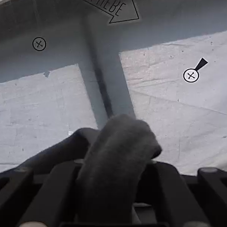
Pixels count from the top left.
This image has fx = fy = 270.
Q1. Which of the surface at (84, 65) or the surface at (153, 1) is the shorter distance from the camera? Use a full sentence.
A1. Depth-wise, of the surface at (84, 65) and the surface at (153, 1), the nearer is the surface at (153, 1).

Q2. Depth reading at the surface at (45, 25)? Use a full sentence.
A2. The z-distance from the camera to the surface at (45, 25) is 0.515 m.

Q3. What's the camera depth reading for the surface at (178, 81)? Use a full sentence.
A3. The camera sees the surface at (178, 81) at a depth of 0.509 m.

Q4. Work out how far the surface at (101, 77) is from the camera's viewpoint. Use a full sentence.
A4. The distance from the camera to the surface at (101, 77) is 0.534 m.

